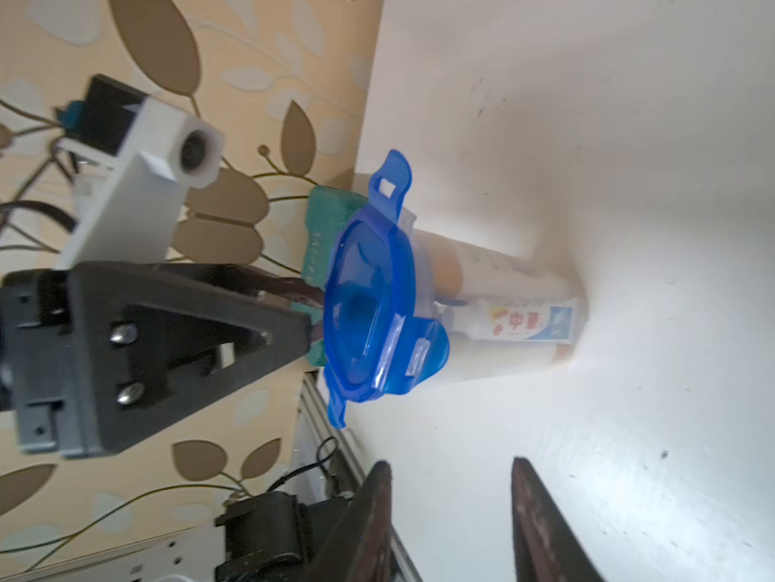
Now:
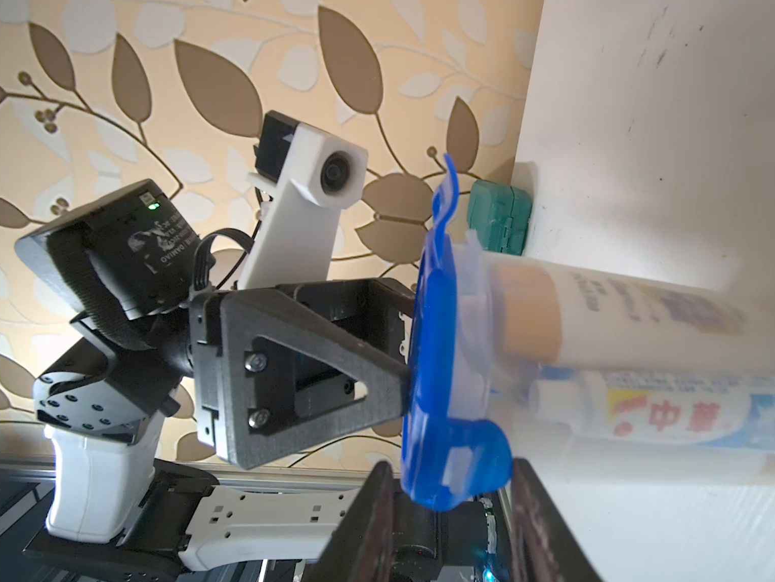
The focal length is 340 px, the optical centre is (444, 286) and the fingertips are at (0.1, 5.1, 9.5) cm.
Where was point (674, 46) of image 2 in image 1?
[488, 106]
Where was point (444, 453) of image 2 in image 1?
[411, 344]
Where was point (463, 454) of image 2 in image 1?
[423, 344]
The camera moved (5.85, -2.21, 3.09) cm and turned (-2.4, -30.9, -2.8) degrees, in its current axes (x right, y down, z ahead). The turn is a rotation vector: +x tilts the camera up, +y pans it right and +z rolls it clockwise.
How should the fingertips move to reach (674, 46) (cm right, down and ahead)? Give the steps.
Match in image 1: (488, 106)
Lens distortion: small
With the camera's turn undone = (488, 106) rotated by (2.4, 30.9, 2.8) degrees = (731, 42)
Disparity in x = 731 − 674 = 57 px
Pixels from centre = 731 − 444 = 287 px
Depth = (focal length × move right − pixels from centre × move ahead) ÷ disparity = (340 × 5.85 − 287 × 3.09) ÷ 57 = (1989 − 886.83) ÷ 57 = 1102.17 ÷ 57 = 19.3 cm
Right of the camera ≈ 13.0 cm
Down from the camera ≈ -12.7 cm
Offset = (right, down, depth) − fingertips = (13.0, -12.7, 19.3) − (0.1, 5.1, 9.5) = (12.9, -17.8, 9.8) cm
Would the fingertips close on that exact spot? no
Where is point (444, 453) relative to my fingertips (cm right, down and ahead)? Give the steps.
Match in image 1: (411, 344)
Lens distortion: small
With the camera's turn undone = (411, 344) rotated by (2.4, 30.9, 2.8) degrees = (602, 337)
Disparity in x = 602 − 444 = 158 px
Pixels from centre = 602 − 444 = 158 px
Depth = (focal length × move right − pixels from centre × move ahead) ÷ disparity = (340 × 5.85 − 158 × 3.09) ÷ 158 = (1989 − 488.22) ÷ 158 = 1500.78 ÷ 158 = 9.5 cm
Right of the camera ≈ 0.0 cm
Down from the camera ≈ 4.3 cm
Offset = (right, down, depth) − fingertips = (0.0, 4.3, 9.5) − (0.1, 5.1, 9.5) = (-0.1, -0.8, 0.0) cm
Would the fingertips close on that exact spot? yes
